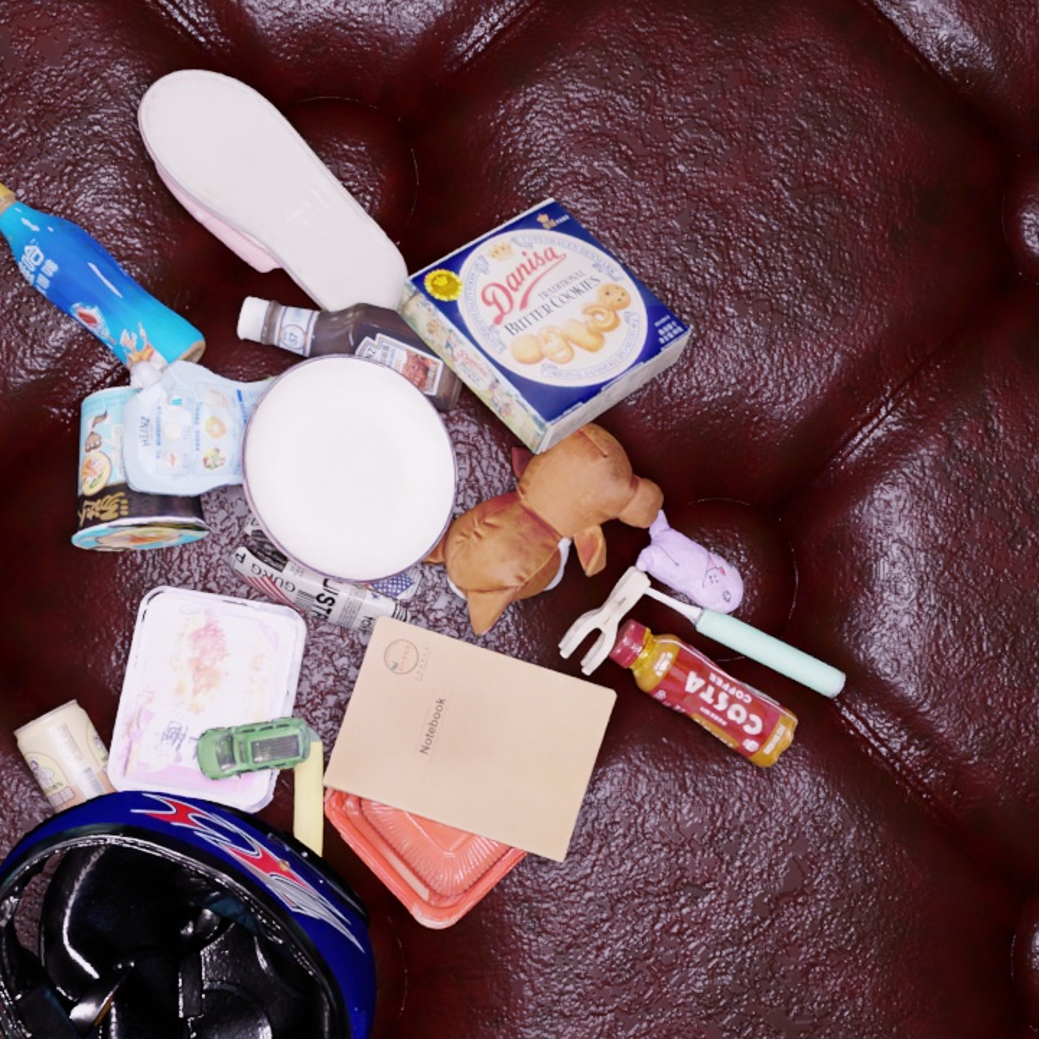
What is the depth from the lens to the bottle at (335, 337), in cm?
113.9
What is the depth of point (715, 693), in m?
1.143
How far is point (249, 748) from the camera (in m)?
1.051
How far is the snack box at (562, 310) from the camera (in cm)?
112.3
